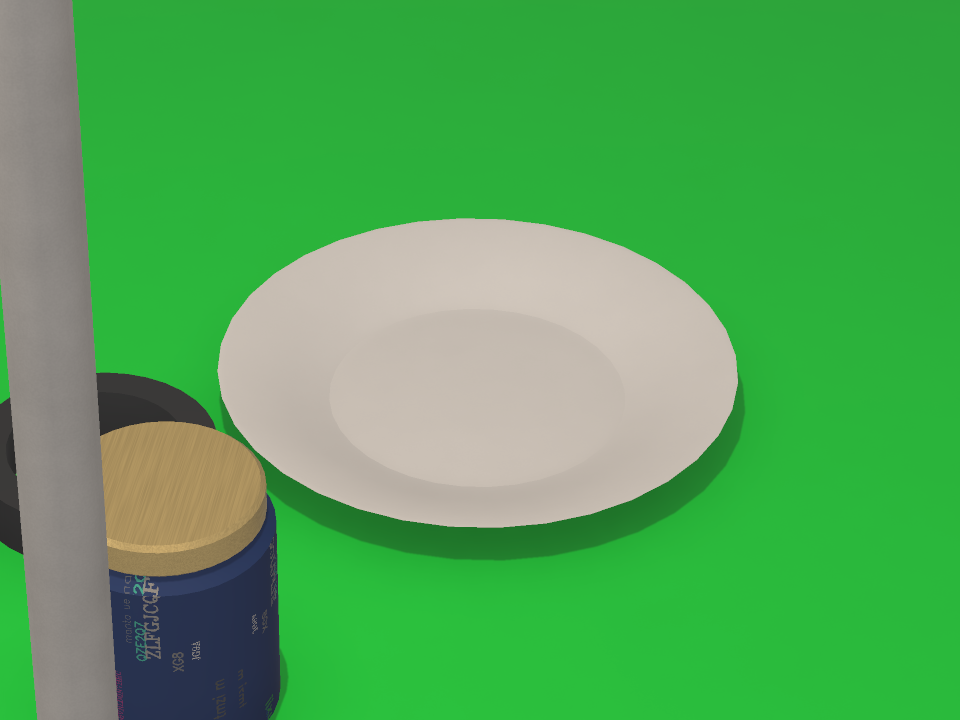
Query: what is distance of the jar seen at 190,574 to the camera
I need it in meters. No need to be exact.
Result: Depth: 1.2 meters.
Query: For this image, determine the depth of pixel 6,516. I need it in meters. No need to be exact.
Result: It's 1.4 meters away.
Query: Which one's nearer, pixel 63,247 or the plate seen at 477,373?
Result: Pretty sure it's pixel 63,247.
Query: What is the distance between the plate seen at 477,373 and the jar seen at 190,574, measured point to point? I need it in meters. No need to be exact.
Result: I get 0.3 meters.
Query: Distance from camera: which is greater, pixel 277,222 or pixel 13,611?
Result: It's pixel 277,222.
Query: Say whether pixel 686,482 is located less than 3 meters from the camera that shot this. Write 1 for yes and 0 for no.
Result: 1
Query: Tell me the distance from the viewpoint to pixel 507,347. I need it in meters. No need to be exact.
Result: Maybe 1.5 meters.
